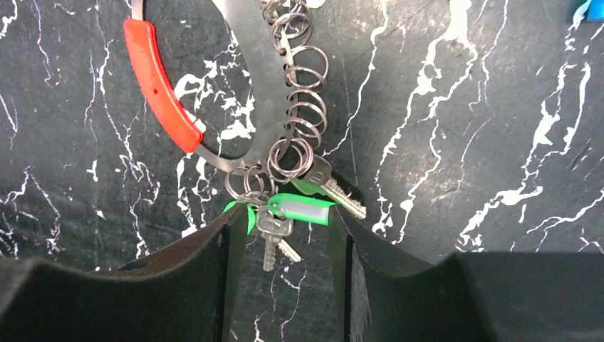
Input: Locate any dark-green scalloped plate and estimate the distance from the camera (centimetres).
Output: Not visible
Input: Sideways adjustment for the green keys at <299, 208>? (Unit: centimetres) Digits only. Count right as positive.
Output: 0.6
